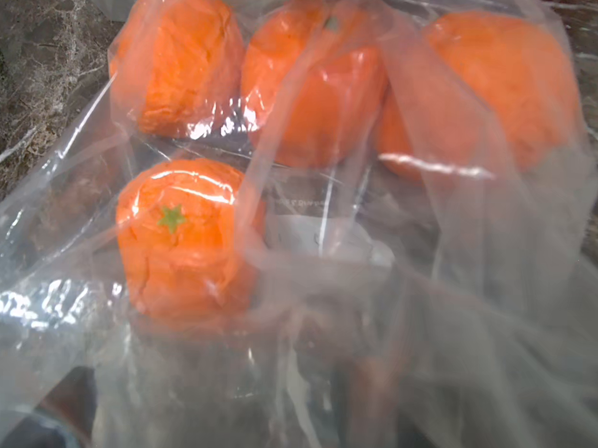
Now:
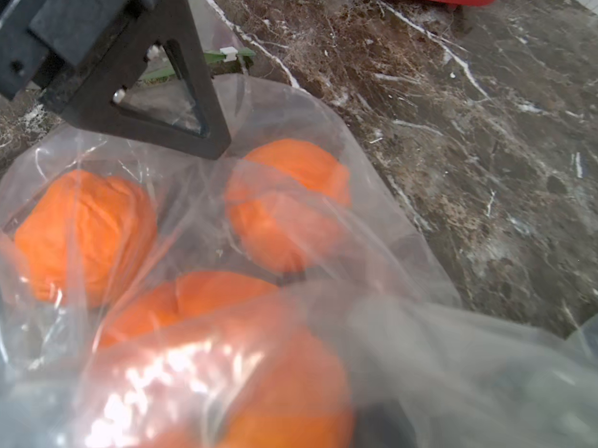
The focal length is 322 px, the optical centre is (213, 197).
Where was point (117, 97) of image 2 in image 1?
out of view
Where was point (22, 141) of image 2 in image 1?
hidden
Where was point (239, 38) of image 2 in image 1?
out of view
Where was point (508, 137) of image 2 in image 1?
out of view
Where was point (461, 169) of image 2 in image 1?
out of view
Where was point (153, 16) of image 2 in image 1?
out of view
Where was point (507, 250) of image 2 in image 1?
out of view
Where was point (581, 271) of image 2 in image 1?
out of view
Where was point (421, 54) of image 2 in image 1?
out of view
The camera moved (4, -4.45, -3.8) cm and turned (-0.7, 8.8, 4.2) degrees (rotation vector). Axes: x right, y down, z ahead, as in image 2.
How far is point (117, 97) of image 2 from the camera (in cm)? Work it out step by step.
In image 1: out of view, so can't triangulate
Estimated depth ≈ 12.9 cm
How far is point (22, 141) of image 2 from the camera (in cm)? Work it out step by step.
In image 1: hidden, so can't triangulate
Estimated depth ≈ 26.1 cm
